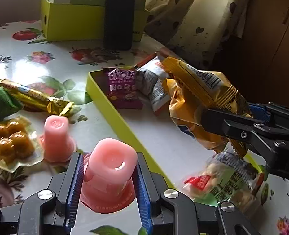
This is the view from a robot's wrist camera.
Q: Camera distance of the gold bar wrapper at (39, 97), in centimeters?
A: 22.3
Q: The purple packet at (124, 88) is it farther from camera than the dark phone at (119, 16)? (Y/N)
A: N
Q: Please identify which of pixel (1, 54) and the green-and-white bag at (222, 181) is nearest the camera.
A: green-and-white bag at (222, 181)
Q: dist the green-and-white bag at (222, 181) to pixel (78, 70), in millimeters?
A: 295
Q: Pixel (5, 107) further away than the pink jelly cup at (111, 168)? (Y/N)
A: Y
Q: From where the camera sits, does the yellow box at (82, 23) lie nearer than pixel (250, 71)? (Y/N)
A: Y
